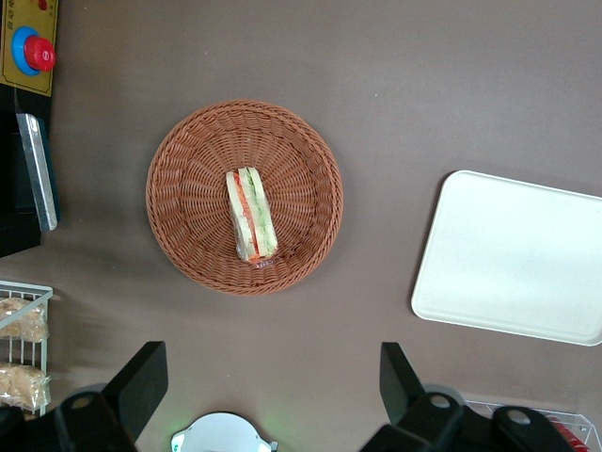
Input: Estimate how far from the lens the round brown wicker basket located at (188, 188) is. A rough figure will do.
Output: 23 in
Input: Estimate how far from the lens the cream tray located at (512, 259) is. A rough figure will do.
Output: 25 in
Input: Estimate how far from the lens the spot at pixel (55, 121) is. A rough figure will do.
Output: 22 in
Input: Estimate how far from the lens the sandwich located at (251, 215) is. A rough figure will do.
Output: 20 in
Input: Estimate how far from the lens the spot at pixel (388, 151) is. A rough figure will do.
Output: 23 in
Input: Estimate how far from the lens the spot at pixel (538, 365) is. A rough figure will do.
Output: 27 in
